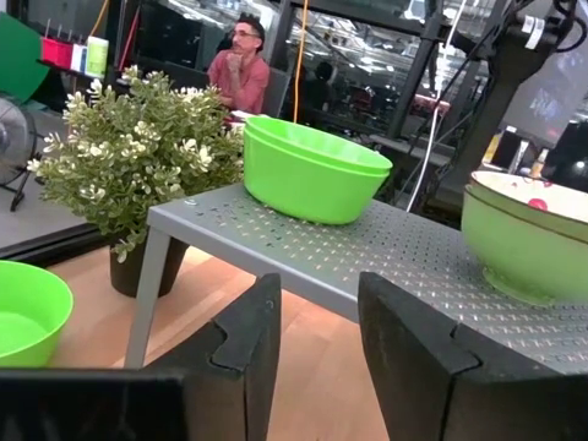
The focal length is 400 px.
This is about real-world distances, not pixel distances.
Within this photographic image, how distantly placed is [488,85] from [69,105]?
607mm

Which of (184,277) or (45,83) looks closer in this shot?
(184,277)

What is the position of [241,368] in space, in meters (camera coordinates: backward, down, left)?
(-0.060, 0.023, 0.008)

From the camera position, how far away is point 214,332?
7.0 cm

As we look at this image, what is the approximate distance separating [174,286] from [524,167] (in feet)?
4.107

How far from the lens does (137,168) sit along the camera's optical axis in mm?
310

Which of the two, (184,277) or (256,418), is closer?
(256,418)

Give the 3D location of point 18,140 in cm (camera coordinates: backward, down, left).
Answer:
(-219.8, -46.2, 158.5)

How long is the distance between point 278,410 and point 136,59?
3.829 m

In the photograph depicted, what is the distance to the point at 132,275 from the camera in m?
0.389

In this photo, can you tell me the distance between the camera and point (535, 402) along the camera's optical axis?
0.040 meters

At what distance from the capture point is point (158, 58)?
344.1cm

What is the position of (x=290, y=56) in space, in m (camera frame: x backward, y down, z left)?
(-2.972, -1.222, 0.028)

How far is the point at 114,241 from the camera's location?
340 mm

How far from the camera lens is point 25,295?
0.319 meters

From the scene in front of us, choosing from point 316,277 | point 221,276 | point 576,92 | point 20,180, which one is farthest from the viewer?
point 20,180

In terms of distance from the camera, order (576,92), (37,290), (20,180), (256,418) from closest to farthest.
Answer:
1. (256,418)
2. (37,290)
3. (576,92)
4. (20,180)

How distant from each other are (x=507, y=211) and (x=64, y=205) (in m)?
0.326

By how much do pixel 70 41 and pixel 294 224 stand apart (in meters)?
2.533

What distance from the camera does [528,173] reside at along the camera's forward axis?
133.2 cm

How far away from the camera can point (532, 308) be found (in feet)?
0.854

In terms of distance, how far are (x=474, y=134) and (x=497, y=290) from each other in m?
0.454
